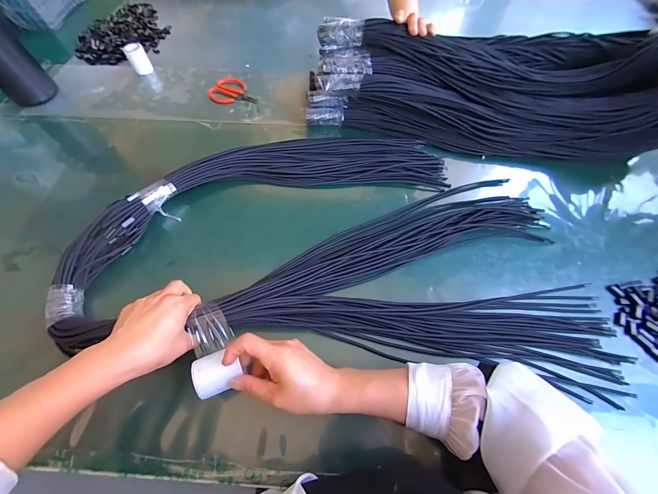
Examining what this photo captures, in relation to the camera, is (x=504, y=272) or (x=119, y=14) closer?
(x=504, y=272)

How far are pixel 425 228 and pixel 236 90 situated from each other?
1.729ft

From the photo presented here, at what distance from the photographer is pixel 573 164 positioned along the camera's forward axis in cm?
54.1

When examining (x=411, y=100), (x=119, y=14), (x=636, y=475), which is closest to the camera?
(x=636, y=475)

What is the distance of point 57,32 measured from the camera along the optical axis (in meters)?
0.783

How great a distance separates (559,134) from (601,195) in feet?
0.443

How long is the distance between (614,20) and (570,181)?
0.669 meters

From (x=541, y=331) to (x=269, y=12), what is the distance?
1138mm

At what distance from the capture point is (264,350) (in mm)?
296

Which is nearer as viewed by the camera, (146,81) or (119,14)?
(146,81)

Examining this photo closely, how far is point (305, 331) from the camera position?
378 mm

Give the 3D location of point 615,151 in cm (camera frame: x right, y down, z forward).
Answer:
(53.0, -17.7, 51.4)

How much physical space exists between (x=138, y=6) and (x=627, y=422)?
1380mm

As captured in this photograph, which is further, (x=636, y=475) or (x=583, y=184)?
(x=583, y=184)

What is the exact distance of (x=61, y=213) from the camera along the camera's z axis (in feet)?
2.628

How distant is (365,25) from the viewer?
20.38 inches

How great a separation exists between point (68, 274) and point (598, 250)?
798mm

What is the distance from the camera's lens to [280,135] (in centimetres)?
59.9

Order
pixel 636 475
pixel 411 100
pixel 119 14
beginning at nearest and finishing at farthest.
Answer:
pixel 636 475
pixel 411 100
pixel 119 14

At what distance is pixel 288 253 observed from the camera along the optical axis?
492 millimetres

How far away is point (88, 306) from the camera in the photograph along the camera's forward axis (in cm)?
40.7

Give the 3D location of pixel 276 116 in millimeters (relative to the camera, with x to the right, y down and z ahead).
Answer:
(-112, -282, 599)

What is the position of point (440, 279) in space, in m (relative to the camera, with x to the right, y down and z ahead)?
(0.172, 0.051, 0.429)
